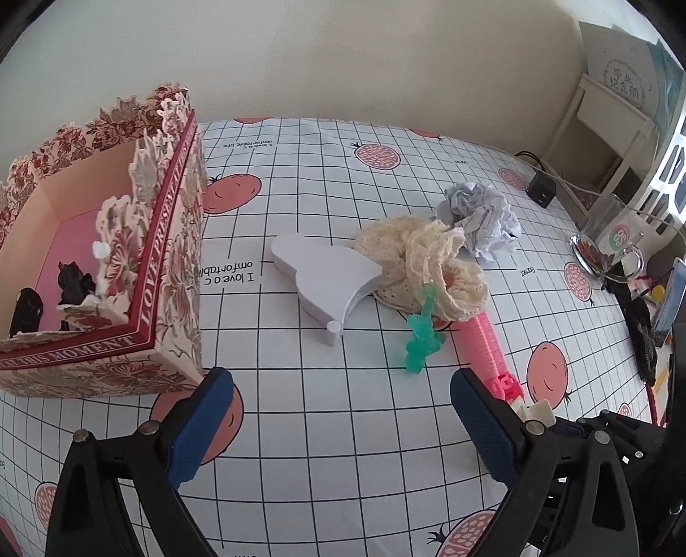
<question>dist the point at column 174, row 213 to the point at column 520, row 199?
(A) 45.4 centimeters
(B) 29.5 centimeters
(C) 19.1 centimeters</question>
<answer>A</answer>
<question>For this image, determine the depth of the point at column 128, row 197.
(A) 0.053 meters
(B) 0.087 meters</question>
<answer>B</answer>
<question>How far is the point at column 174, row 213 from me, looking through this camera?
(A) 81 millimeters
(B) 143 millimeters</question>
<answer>B</answer>
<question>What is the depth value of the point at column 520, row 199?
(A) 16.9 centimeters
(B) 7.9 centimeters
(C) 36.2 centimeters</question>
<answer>C</answer>
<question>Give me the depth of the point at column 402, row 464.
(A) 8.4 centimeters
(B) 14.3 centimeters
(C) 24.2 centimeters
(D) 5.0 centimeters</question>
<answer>B</answer>
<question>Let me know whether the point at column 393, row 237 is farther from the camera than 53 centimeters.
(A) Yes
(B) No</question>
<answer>B</answer>
